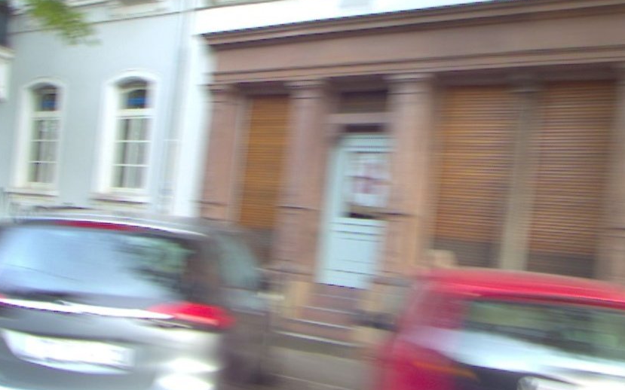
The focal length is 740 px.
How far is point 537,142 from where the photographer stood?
9668mm

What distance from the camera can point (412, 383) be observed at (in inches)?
142

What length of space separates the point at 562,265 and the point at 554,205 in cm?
75

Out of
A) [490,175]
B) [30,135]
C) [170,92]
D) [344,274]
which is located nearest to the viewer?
[490,175]

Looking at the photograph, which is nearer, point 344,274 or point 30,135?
point 344,274

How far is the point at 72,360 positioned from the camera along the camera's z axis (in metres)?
4.41

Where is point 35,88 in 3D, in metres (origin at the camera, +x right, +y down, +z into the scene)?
(-5.65, -2.06, 15.90)

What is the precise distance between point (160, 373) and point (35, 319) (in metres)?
0.81

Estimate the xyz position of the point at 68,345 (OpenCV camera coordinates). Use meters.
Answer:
(-1.45, 0.87, 4.45)

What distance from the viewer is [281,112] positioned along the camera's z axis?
12346 mm

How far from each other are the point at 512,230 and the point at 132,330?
6232 millimetres

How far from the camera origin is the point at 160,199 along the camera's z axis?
1330 centimetres

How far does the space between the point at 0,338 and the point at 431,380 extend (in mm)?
2673

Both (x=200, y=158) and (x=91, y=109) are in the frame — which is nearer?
(x=200, y=158)

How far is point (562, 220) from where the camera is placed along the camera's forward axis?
30.5 feet

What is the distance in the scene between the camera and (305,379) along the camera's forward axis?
8431mm

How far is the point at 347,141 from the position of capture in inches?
458

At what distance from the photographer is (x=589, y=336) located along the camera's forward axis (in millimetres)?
3519

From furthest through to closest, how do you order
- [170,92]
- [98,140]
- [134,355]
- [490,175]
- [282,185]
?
[98,140] → [170,92] → [282,185] → [490,175] → [134,355]

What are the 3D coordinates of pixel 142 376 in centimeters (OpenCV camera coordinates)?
(-103, 106, 445)

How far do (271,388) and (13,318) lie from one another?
376 cm

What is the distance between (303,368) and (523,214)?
3.45 meters
